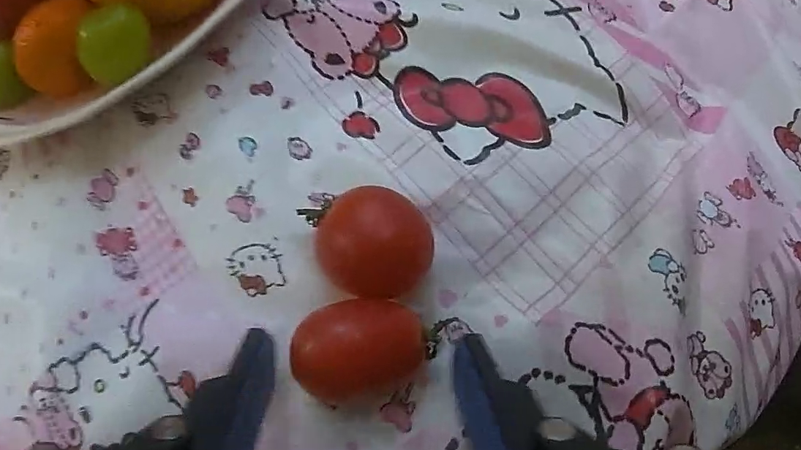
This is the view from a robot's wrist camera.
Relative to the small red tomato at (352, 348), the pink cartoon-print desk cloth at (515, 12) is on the right in the image.
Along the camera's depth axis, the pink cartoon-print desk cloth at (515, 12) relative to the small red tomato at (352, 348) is farther.
